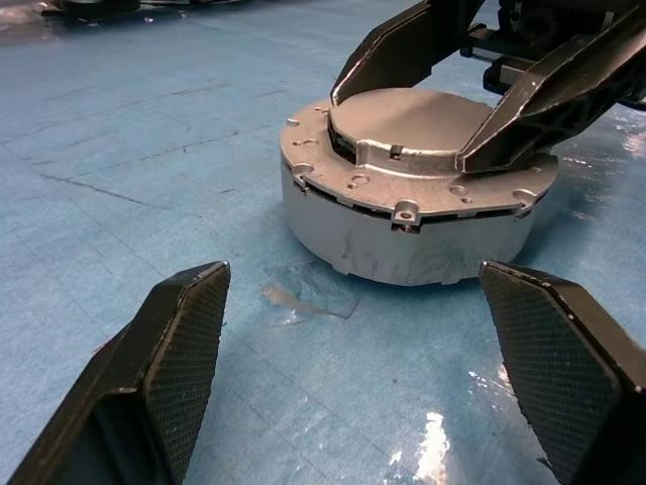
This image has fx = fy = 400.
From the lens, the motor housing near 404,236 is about 10.9 centimeters away.
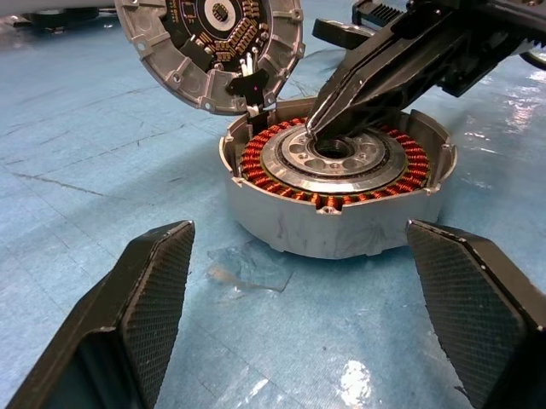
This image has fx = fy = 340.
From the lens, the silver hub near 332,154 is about 14.6 centimeters away.
